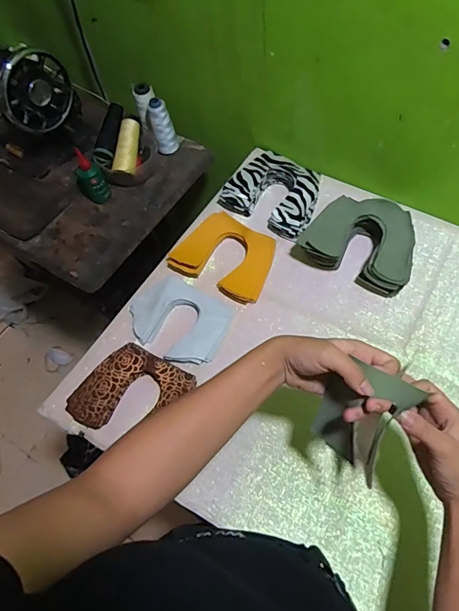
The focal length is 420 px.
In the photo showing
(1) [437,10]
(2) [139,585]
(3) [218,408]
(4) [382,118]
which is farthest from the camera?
(4) [382,118]

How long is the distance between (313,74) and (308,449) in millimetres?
561

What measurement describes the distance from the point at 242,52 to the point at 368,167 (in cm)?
29.5

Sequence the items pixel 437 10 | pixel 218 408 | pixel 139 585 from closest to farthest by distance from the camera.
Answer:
pixel 139 585, pixel 218 408, pixel 437 10

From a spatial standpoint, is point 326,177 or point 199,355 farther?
point 326,177

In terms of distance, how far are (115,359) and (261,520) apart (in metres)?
0.303

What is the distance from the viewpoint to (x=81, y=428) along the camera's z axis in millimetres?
641

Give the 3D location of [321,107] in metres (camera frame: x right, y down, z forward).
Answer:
(0.155, -0.331, 0.682)

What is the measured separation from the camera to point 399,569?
19.98 inches

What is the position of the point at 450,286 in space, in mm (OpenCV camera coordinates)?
(362, -31, 665)

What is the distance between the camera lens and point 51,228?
2.699 ft

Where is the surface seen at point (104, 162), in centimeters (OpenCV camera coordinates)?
(-23.5, -27.4, 80.9)

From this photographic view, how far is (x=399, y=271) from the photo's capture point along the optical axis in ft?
2.029

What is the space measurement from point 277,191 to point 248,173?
6.9 cm

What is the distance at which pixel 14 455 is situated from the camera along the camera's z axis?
1434 millimetres

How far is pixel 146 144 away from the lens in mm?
864

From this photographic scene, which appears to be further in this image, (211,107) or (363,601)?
(211,107)

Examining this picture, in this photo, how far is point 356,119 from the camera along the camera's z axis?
2.176ft

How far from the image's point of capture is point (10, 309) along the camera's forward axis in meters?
1.569

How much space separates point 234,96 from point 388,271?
18.10 inches

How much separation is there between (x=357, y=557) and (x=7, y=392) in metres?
1.335

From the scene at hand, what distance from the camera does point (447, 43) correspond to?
50.0 centimetres

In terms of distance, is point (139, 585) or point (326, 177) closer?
point (139, 585)
